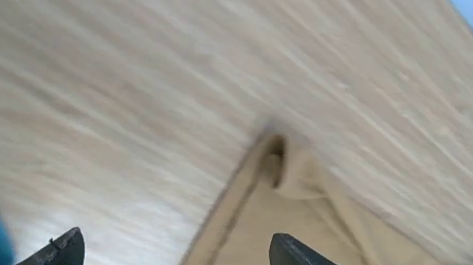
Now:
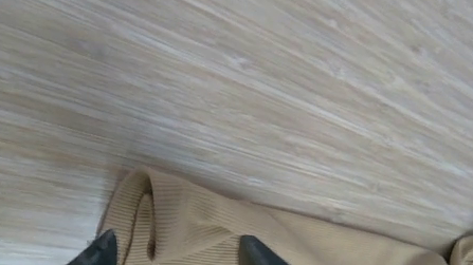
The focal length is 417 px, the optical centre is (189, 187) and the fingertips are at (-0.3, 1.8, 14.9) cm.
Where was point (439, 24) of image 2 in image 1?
out of view
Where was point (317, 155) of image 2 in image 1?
[380, 166]
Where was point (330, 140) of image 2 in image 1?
[391, 158]
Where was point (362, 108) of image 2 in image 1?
[416, 141]
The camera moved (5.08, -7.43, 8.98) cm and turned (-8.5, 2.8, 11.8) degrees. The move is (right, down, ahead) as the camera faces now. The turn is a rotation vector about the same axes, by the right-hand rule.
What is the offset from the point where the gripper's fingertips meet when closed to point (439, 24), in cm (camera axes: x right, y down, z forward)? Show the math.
Same point in image 1: out of view, so can't triangulate
Depth by eye ≈ 24.6 cm
Right of the camera ≈ 15.0 cm
Down from the camera ≈ -9.7 cm
From the fingertips = (right, down, depth) - fingertips = (15.0, -9.7, 24.6) - (-0.3, 1.8, 14.9) = (15.3, -11.5, 9.7) cm
Is that point where the fingertips would close? no
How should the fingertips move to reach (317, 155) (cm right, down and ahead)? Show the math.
Same point in image 1: (380, 166)
Lens distortion: small
Without the rotation = (380, 166) rotated by (8.5, -2.8, -11.8) degrees = (346, 67)
Shift in y = 67 - 155 = -88 px
Pixels from centre = 67 - 187 = -120 px
Depth = (focal length * move down - pixels from centre * move ahead) / shift = (417 * (-7.43) - (-120) * 8.98) / (-88) = (-3098.31 - (-1077.6)) / (-88) = -2020.71 / (-88) = 23.0 cm
Right of the camera = (x - centre x) * depth / focal length = (317 - 189) * 23.0 / 417 = 7.1 cm
Down from the camera = (y - centre y) * depth / focal length = (155 - 187) * 23.0 / 417 = -1.8 cm
From the fingertips = (right, down, depth) - fingertips = (7.1, -1.8, 23.0) - (-0.3, 1.8, 14.9) = (7.4, -3.6, 8.1) cm
Is that point where the fingertips would close? no
